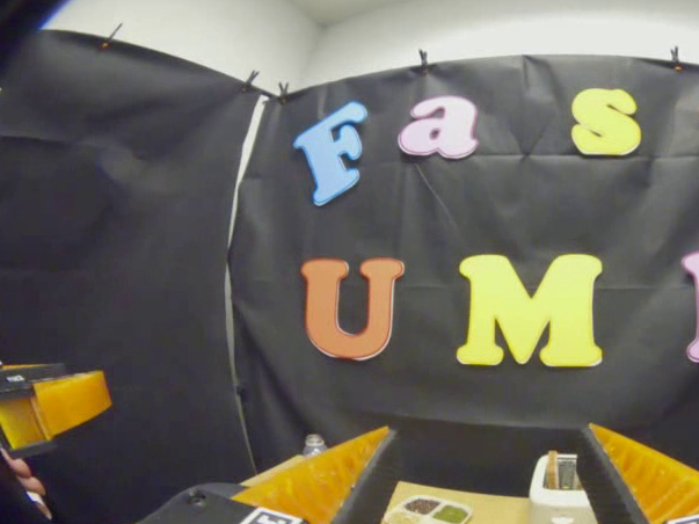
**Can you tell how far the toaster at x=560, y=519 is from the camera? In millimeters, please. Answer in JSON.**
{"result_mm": 364}

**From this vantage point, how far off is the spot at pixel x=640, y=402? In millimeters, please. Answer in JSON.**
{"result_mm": 572}

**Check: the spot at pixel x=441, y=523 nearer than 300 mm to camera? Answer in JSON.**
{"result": false}

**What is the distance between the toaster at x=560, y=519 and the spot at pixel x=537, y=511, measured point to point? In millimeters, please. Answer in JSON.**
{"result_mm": 42}

